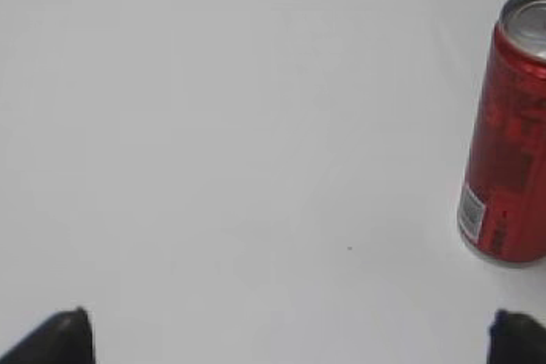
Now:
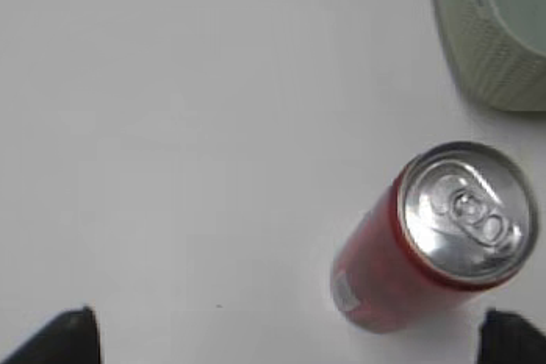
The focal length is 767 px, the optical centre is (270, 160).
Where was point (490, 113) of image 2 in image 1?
out of view
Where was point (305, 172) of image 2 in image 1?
[421, 147]
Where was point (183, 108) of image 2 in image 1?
[305, 111]
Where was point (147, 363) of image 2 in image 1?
[287, 294]
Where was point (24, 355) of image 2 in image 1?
on the gripper
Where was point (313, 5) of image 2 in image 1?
[412, 38]
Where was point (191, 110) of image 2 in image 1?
[312, 112]
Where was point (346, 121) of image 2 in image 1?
[454, 109]
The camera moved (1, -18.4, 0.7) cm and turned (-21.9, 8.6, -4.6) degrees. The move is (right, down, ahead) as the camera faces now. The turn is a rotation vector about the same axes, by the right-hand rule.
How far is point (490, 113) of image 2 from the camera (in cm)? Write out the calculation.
In image 1: out of view, so can't triangulate
Depth ≈ 45.8 cm
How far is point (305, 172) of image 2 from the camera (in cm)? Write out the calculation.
In image 1: (421, 147)
Lens distortion: small
With the camera's turn undone = (421, 147) rotated by (21.9, -8.6, 4.6) degrees = (323, -152)
Disparity in y = -152 - 172 = -324 px
Pixels from centre = -152 - 160 = -312 px
Depth = (focal length * move down - pixels from centre * move ahead) / disparity = (767 * (-18.4) - (-312) * 0.7) / (-324) = (-14112.8 - (-218.4)) / (-324) = -13894.4 / (-324) = 42.9 cm
